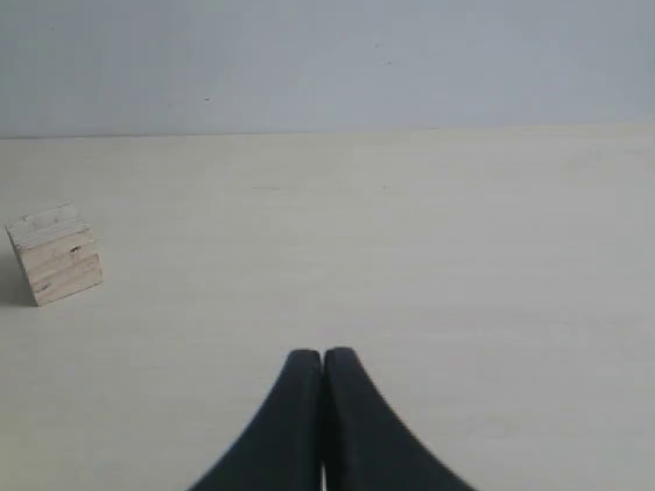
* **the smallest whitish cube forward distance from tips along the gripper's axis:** 285mm
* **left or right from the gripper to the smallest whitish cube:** left
